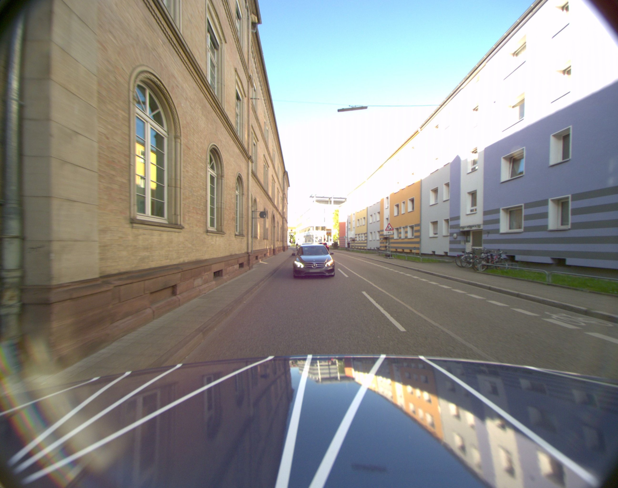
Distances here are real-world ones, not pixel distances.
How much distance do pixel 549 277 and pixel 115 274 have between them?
43.7 ft

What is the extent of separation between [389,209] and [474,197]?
13710 millimetres

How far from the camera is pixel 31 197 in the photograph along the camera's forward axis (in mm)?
2257

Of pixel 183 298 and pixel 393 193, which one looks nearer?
pixel 183 298

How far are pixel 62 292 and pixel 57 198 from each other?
1.07m

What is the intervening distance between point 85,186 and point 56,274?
113 cm

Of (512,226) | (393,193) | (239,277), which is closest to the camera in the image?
(239,277)

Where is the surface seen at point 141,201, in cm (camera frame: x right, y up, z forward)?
(-324, 85, 416)

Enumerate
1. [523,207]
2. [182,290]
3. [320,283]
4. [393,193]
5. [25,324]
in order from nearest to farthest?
1. [25,324]
2. [182,290]
3. [320,283]
4. [523,207]
5. [393,193]

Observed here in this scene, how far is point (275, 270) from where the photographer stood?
12755 millimetres

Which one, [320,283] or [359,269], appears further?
[359,269]

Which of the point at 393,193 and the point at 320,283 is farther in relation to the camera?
the point at 393,193

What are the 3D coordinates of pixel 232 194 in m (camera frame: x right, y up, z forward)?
(-3.19, 2.13, 8.91)

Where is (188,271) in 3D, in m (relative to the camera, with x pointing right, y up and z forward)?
(-2.98, -0.63, 5.32)

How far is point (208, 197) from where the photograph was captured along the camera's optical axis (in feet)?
25.1

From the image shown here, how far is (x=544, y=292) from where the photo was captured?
6864mm

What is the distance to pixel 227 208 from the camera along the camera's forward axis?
332 inches

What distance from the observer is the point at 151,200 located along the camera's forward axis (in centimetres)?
477

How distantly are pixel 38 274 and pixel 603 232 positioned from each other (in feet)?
46.3

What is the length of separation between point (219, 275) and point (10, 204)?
5.49 m

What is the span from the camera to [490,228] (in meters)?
12.4

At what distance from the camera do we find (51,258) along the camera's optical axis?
2405mm

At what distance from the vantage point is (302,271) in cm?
898
